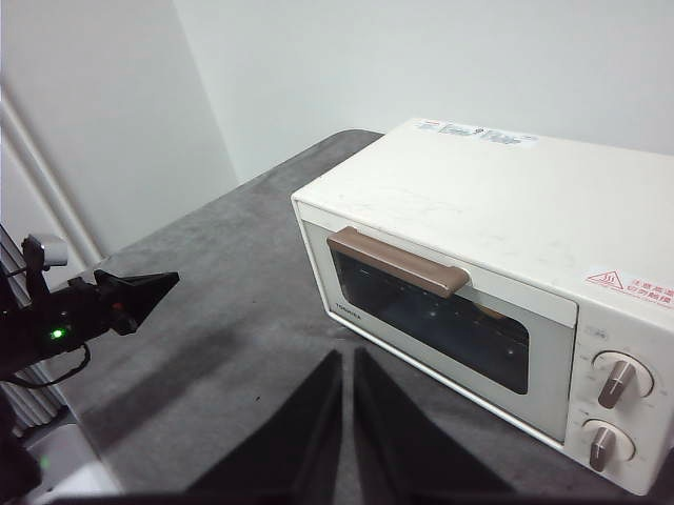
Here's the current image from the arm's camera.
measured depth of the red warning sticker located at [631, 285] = 11.8 inches
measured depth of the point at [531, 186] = 16.3 inches
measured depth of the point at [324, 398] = 3.7 inches
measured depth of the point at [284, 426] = 3.3 inches
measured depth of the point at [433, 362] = 19.4 inches
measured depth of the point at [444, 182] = 17.7 inches
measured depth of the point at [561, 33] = 27.0 inches
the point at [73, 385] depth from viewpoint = 24.4 inches
